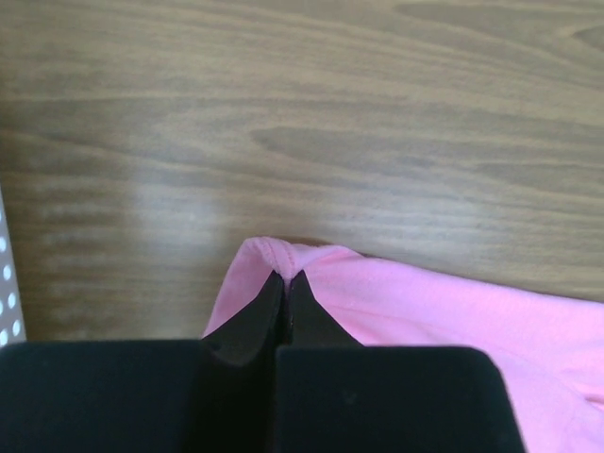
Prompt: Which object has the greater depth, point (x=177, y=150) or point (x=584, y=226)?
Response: Comparing point (x=584, y=226) and point (x=177, y=150), the more distant object is point (x=584, y=226).

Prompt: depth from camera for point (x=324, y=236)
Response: Point (x=324, y=236) lies at roughly 0.179m from the camera.

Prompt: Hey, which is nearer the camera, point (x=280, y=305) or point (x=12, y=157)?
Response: Of the two, point (x=280, y=305) and point (x=12, y=157), the one nearest the camera is point (x=280, y=305).

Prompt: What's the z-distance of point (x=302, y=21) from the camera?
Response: The estimated depth of point (x=302, y=21) from the camera is 0.169m.

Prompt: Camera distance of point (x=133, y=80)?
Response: The camera is separated from point (x=133, y=80) by 0.160m.

